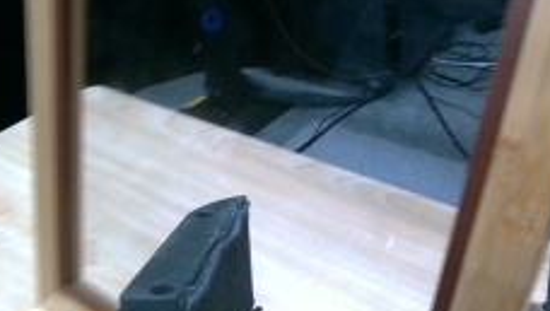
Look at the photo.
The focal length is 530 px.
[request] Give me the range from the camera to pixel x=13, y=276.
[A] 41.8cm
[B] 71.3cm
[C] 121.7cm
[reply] [A]
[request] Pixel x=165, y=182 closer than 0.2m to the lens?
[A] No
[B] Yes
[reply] [A]
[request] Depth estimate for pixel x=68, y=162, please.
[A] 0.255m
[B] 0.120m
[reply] [A]
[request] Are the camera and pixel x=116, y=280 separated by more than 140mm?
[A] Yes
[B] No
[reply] [A]
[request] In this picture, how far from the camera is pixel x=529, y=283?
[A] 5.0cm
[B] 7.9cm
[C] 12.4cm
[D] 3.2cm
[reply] [C]
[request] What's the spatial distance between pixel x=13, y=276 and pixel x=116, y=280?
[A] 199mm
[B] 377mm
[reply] [A]
